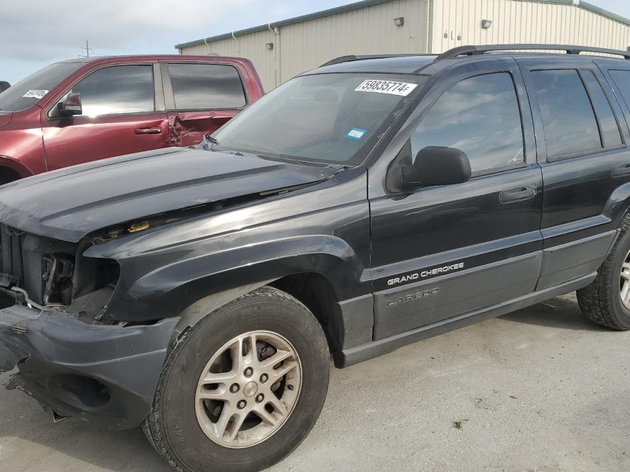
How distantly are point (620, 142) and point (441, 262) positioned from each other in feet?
5.80

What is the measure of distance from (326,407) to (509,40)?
51.2 feet

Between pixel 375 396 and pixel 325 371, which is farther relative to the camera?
pixel 375 396

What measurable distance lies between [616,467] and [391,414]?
1.07 meters

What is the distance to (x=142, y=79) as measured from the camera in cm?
656

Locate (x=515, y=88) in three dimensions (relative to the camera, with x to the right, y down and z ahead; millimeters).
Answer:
(1131, -836, 3701)

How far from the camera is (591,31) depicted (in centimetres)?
1924

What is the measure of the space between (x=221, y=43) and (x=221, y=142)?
71.1 ft

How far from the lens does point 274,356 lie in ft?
9.26

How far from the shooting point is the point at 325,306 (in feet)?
9.99

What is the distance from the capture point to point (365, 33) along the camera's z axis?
16923 millimetres

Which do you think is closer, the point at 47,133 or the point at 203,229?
the point at 203,229

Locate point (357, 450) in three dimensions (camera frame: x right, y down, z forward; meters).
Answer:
(0.19, 0.99, 3.04)

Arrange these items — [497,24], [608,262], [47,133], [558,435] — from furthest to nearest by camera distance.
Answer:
[497,24]
[47,133]
[608,262]
[558,435]

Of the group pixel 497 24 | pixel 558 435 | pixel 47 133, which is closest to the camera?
pixel 558 435

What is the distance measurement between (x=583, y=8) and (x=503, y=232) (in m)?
17.6

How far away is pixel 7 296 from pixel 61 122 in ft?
11.3

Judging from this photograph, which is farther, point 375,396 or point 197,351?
point 375,396

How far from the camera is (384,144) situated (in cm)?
313

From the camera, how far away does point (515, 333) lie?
4515 millimetres

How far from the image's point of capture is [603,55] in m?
4.94

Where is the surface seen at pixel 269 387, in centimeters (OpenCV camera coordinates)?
(-19, 65, 282)

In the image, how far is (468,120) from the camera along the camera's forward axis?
3.44 metres
